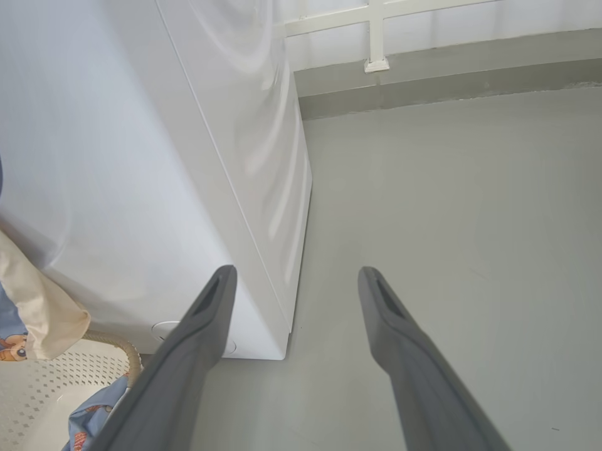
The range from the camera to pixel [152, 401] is 5.7 centimetres.
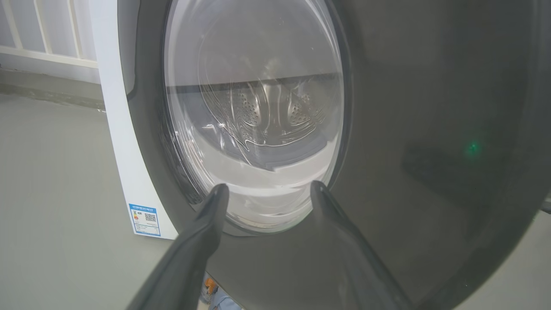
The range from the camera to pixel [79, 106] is 115.1 centimetres.
